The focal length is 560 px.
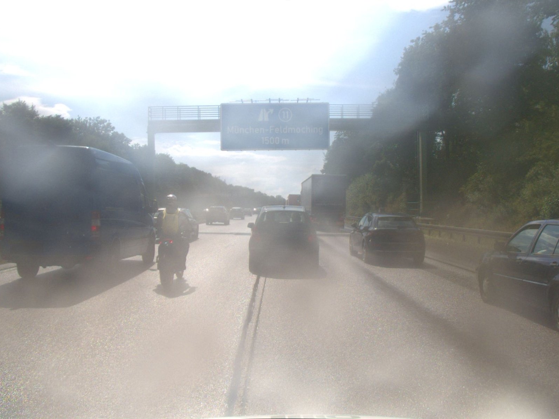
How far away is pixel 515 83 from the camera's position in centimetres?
4615

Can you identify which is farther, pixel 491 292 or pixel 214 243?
pixel 214 243

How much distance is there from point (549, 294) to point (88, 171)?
8.27m

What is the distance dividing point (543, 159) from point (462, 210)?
7.98 metres

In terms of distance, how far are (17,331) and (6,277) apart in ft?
14.7

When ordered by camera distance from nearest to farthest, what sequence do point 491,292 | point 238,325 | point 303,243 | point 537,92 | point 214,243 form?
point 238,325 < point 491,292 < point 303,243 < point 214,243 < point 537,92

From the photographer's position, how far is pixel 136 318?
800cm

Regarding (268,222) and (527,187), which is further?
(527,187)

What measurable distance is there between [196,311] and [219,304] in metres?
0.73

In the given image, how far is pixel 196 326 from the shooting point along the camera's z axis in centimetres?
739

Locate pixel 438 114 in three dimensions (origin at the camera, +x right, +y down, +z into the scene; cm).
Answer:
(1591, -905, 5603)

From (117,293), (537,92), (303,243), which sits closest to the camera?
(117,293)

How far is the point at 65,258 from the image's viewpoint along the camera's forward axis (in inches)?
425

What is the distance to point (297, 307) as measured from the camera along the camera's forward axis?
8.91 m

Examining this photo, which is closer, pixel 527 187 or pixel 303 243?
pixel 303 243

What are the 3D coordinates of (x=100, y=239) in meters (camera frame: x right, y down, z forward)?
(-3.48, 0.55, 10.97)

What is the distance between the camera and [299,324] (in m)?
7.55

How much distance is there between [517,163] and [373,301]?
85.8 feet

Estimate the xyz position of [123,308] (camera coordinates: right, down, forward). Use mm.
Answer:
(-2348, 1423, 8529)

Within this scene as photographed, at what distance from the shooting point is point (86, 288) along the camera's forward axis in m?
10.5

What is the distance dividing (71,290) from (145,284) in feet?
4.81

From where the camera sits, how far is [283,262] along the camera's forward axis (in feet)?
44.5

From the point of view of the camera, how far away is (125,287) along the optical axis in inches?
423
